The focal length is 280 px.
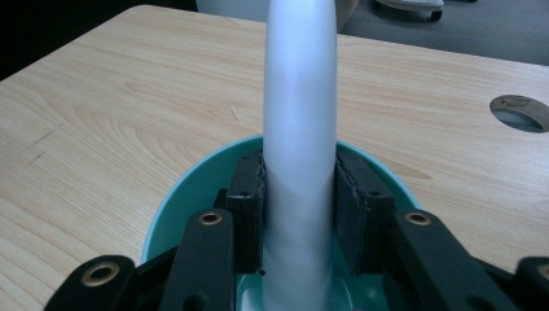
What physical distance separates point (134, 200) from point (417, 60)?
0.316 m

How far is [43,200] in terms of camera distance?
22.5cm

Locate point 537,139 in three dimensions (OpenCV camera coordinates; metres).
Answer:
(0.215, -0.013, 0.227)

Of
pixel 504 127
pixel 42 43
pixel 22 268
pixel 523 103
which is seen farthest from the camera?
pixel 42 43

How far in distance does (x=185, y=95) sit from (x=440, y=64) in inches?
10.92

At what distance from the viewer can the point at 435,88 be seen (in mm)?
277

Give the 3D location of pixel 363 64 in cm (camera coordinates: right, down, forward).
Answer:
(10.0, -10.2, 31.3)

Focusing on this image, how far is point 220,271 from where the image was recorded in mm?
53

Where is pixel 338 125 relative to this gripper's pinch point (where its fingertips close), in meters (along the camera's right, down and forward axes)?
(0.049, -0.034, 0.142)

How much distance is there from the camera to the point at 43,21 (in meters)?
0.818

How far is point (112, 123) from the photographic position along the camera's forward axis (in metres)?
0.280

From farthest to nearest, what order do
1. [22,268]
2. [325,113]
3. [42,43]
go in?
[42,43]
[22,268]
[325,113]

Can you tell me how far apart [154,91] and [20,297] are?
209 mm

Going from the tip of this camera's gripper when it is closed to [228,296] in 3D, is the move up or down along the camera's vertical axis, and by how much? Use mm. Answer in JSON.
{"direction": "down", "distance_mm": 17}

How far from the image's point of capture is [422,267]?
0.054 meters

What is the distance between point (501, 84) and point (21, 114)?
0.498m

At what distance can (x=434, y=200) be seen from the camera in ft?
0.652

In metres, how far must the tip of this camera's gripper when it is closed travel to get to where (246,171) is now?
0.031

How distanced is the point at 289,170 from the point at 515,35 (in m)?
1.870

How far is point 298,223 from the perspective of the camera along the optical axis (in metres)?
0.088

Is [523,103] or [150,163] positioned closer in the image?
[150,163]

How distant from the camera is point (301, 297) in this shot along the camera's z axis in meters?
0.091

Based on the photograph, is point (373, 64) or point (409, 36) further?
point (409, 36)

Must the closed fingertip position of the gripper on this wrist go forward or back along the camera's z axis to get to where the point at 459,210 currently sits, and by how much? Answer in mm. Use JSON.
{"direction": "forward", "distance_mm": 80}

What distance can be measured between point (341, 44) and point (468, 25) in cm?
159.2

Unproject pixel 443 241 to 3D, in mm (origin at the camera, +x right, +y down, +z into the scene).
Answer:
(37, 19, 61)

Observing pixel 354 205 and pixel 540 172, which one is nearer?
pixel 354 205
